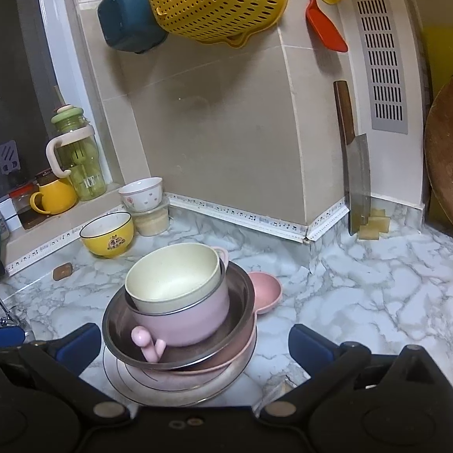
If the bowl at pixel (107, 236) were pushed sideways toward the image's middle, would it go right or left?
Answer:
right
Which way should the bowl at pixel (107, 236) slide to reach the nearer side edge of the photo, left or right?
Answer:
left
